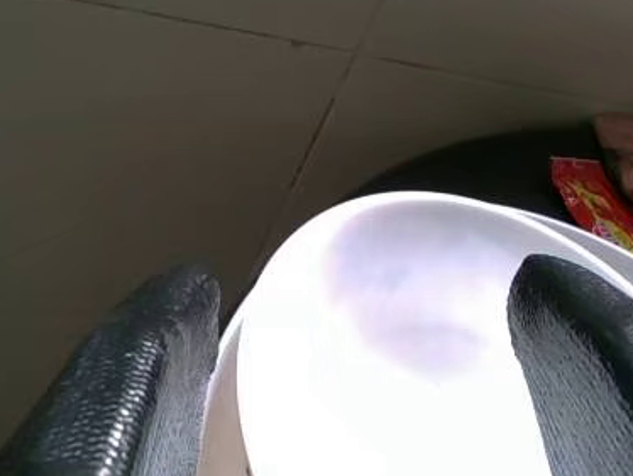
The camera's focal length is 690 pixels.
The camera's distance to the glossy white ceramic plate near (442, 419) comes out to 8.2 inches.
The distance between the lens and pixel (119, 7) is 11.4 inches.
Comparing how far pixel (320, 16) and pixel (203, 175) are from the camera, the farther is pixel (203, 175).
